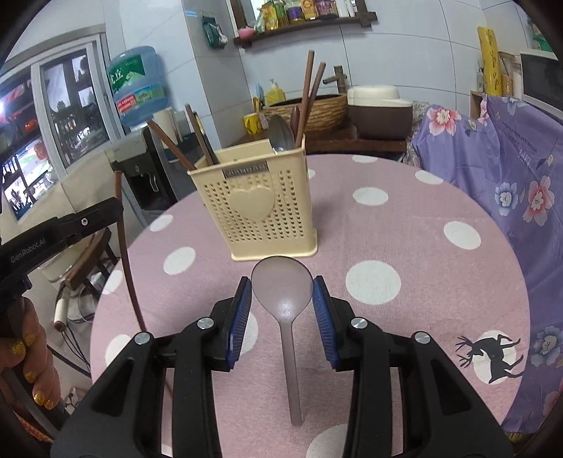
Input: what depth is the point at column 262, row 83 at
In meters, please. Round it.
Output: 1.05 meters
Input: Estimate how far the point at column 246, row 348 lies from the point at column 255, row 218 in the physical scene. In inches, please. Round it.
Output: 6 inches
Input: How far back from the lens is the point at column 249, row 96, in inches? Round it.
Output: 44 inches
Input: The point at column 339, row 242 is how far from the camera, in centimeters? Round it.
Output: 31 centimeters
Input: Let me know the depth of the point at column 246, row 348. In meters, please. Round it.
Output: 0.21 meters
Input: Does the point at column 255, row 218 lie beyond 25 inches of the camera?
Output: no
